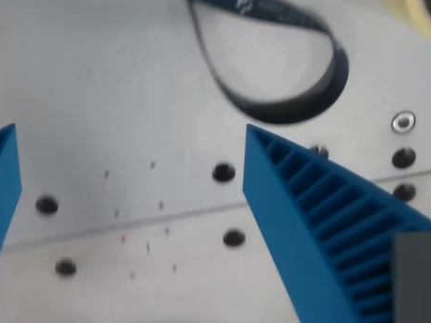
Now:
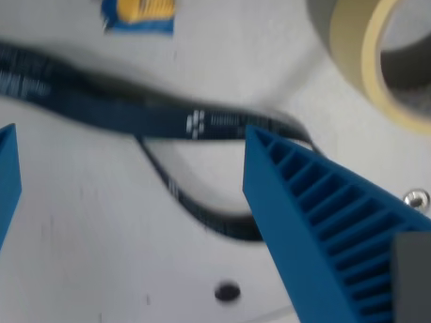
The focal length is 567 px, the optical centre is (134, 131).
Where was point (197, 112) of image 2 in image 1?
out of view
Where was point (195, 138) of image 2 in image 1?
[242, 14]
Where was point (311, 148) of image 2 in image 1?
[333, 52]
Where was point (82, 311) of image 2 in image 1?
[92, 163]
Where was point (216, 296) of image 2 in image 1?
[213, 175]
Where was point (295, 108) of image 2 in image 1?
[329, 11]
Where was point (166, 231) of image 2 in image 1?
[187, 103]
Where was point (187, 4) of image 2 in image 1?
out of view
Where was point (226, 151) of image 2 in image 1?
[260, 38]
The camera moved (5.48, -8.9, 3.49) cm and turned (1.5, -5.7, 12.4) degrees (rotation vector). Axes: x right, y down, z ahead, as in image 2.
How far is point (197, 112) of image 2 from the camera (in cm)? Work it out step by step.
In image 1: out of view, so can't triangulate
Depth by eye ≈ 33.6 cm
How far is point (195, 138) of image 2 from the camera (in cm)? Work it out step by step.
In image 1: (242, 14)
Lens distortion: small
With the camera's turn undone = (242, 14) rotated by (-1.5, 5.7, -12.4) degrees = (274, 0)
Disparity in y = 0 − 138 = -138 px
Pixels from centre = 0 − 131 = -131 px
Depth = (focal length × move down − pixels from centre × move ahead) ÷ disparity = (567 × (-8.9) − (-131) × 3.49) ÷ (-138) = (-5046.3 − (-457.19)) ÷ (-138) = -4589.11 ÷ (-138) = 33.3 cm
